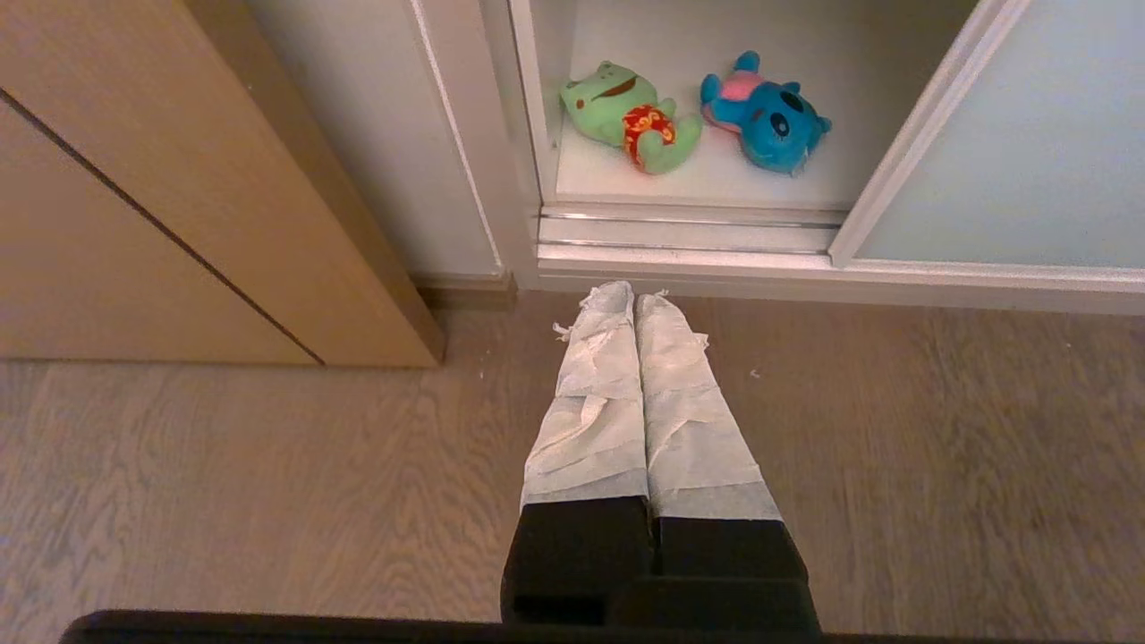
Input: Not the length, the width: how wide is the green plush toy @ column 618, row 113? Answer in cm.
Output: 10.0 centimetres
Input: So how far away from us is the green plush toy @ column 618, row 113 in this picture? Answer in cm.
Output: 75.4 centimetres
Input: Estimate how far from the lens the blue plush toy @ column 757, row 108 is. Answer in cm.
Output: 73.1 centimetres
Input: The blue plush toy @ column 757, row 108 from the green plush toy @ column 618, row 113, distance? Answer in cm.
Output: 17.5 centimetres
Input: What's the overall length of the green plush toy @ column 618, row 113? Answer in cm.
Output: 18.1 centimetres
